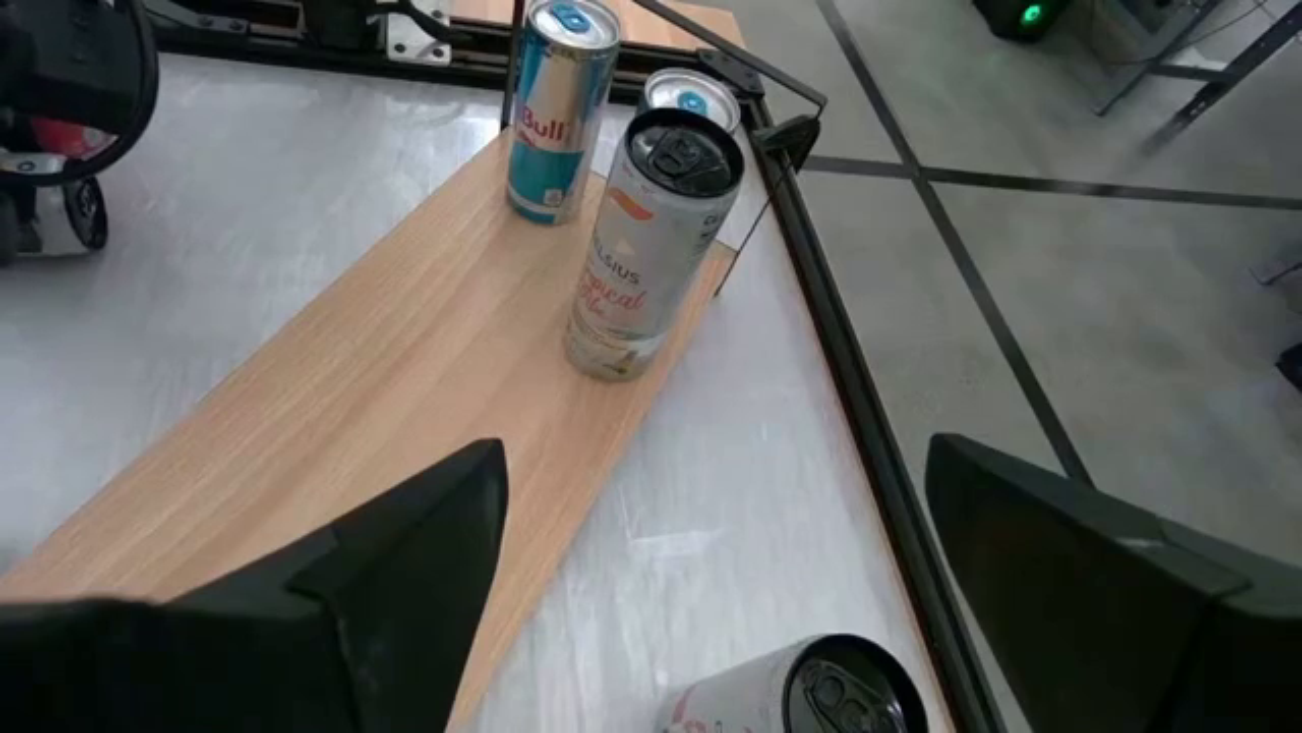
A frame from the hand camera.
Prompt: the move from the blue can at <546, 110> to the pale silver can at <641, 245> in camera left/right, up/down, forward/back? (in inches) Use signs: + is right and up and forward.
Response: 2.1, -3.4, -2.5

Prompt: Looking at this image, is the pale silver can at <641, 245> too wide for a gripper whose fingers open to 5 in? (yes/no)
Response: no

